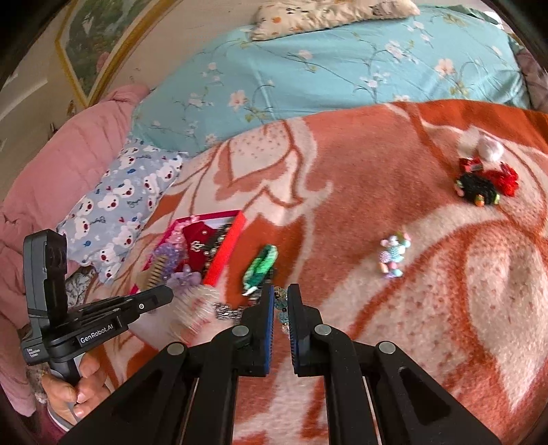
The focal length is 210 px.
camera depth of the surface at (348, 323):
0.19m
nearest pick (the surface at (375, 323), the surface at (251, 241)):
the surface at (375, 323)
nearer to lens (the surface at (413, 252) / the surface at (260, 232)):
the surface at (413, 252)
the surface at (256, 326) range from camera:
0.08m
the surface at (189, 319) distance from lens:
0.28m
Euclidean distance the surface at (251, 241) to the surface at (189, 319):
0.17m
